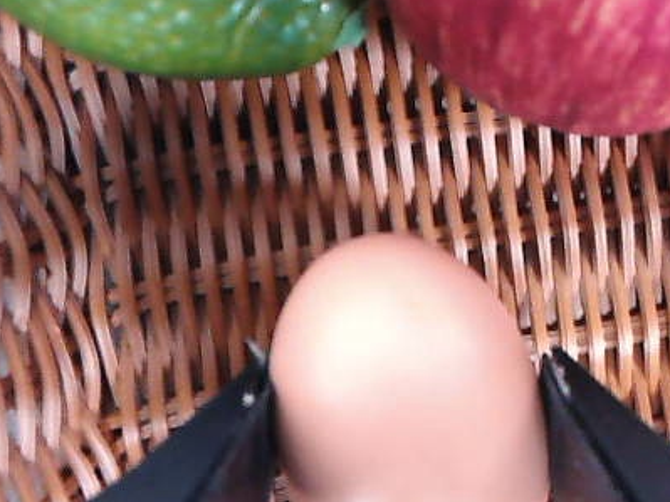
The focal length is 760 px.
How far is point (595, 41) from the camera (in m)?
0.081
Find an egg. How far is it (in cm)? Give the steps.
Pixel: (413, 425)
Opposite edges: (277, 430), (539, 404)
Size in the image = sqrt((539 - 277)^2 + (430 - 404)^2) = 263 px
Physical size: about 3.8 cm
Depth = focal length * physical size / size in the image = 760 * 3.8 / 263 = 11.0 cm
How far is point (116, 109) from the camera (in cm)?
14.4
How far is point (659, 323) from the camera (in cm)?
14.7
